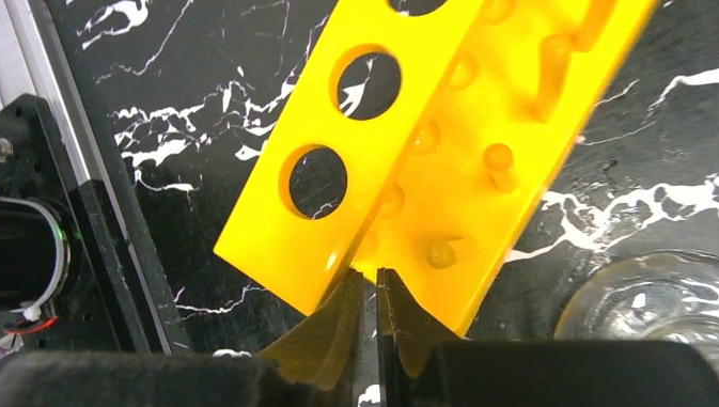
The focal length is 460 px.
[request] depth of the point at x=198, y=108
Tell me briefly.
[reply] Close to 10.3 inches.
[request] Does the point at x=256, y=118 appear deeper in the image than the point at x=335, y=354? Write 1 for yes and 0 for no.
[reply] 1
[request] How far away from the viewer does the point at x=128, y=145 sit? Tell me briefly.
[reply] I'd estimate 10.9 inches.
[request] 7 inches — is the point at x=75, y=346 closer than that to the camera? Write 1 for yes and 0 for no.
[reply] 0
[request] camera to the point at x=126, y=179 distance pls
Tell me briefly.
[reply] Around 10.9 inches.
